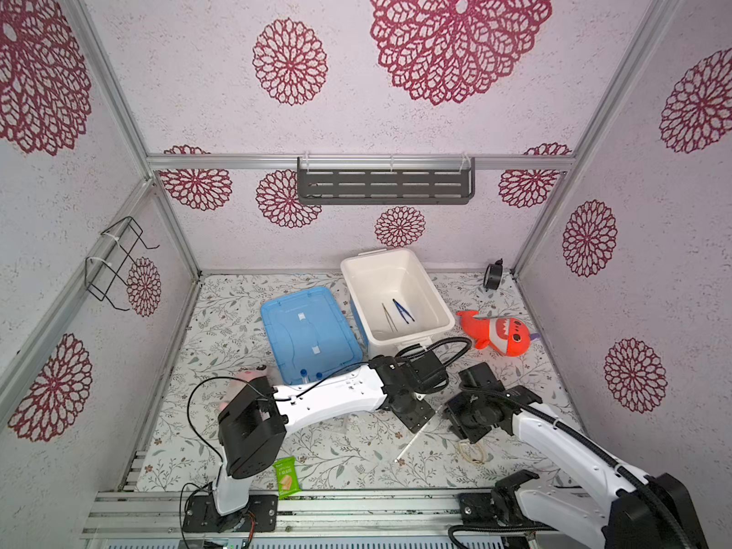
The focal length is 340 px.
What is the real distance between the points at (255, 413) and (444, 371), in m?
0.343
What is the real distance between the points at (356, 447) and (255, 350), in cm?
41.2
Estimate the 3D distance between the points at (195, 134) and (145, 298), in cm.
47.7
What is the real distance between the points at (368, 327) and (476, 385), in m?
0.295
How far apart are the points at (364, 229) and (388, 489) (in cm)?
77.6
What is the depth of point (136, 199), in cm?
90.2
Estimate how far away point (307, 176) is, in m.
0.955
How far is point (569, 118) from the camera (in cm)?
87.9
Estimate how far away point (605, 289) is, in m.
0.883
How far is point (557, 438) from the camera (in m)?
0.517
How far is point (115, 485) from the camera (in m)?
0.839
